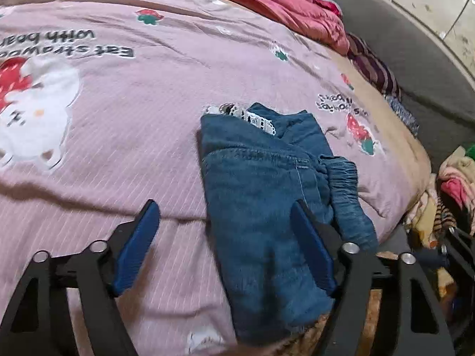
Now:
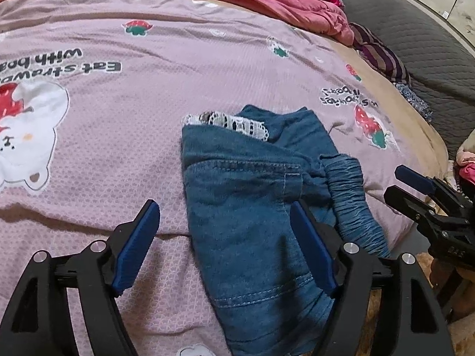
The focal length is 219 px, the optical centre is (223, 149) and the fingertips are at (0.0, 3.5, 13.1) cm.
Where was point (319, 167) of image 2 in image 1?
[321, 164]
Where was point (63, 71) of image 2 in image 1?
[75, 51]
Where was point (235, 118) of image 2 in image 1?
[249, 113]
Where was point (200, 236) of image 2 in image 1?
[221, 219]
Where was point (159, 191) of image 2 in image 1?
[176, 175]
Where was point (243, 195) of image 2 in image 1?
[262, 182]
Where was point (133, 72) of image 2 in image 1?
[146, 59]
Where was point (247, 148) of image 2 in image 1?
[263, 140]
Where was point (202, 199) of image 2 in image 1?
[225, 184]
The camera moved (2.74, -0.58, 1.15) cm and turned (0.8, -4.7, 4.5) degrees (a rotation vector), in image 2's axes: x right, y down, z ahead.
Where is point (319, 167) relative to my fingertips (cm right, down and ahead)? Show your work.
Match in image 1: (321, 164)
Lens distortion: small
Without the rotation = (321, 164) rotated by (-0.8, 4.7, -4.5) degrees = (345, 159)
Disparity in x = 345 - 319 = 26 px
Pixels from centre = 345 - 223 = 122 px
Depth = (focal length * move right - pixels from centre * move ahead) / disparity = (219 * 2.74 - 122 * 1.15) / 26 = (600.06 - 140.3) / 26 = 459.76 / 26 = 17.7 cm
Right of the camera: about 8.4 cm
Down from the camera: about 1.5 cm
From the fingertips = (right, down, depth) - fingertips = (8.4, 1.5, 17.7) - (0.0, 3.5, 13.1) = (8.4, -2.0, 4.6) cm
If I closed now, would that point be between the fingertips? no
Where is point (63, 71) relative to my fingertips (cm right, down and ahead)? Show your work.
Match in image 1: (75, 51)
Lens distortion: too large to triangulate
Depth: about 20.7 cm
Right of the camera: about -20.0 cm
Down from the camera: about -9.8 cm
From the fingertips = (right, down, depth) - fingertips = (-20.0, -9.8, 20.7) - (0.0, 3.5, 13.1) = (-20.0, -13.3, 7.6) cm
If I closed now, would that point be between the fingertips? no
